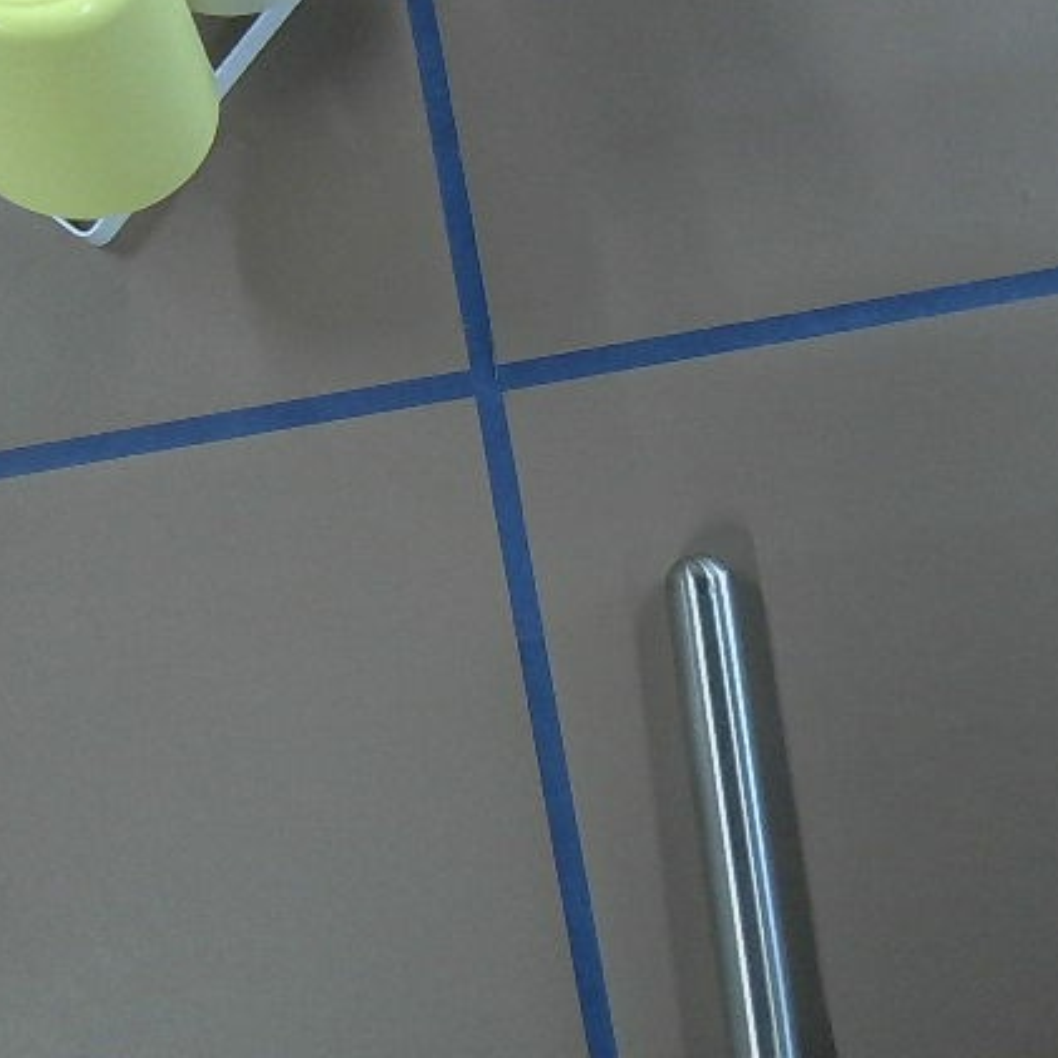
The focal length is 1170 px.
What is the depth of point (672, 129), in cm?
42.4
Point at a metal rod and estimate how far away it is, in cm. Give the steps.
Pixel: (755, 958)
Endpoints: (698, 813), (765, 803)
Span in pixels = √((765 - 698)² + (813 - 803)²) = 68 px
Actual span ≈ 2.3 cm
Depth = focal length · actual span / span in pixels = 1170 · 2.3 / 68 = 39.6 cm
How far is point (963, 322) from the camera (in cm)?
42.2
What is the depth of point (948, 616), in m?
0.416
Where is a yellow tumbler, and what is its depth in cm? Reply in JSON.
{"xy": [74, 79], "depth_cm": 28.5}
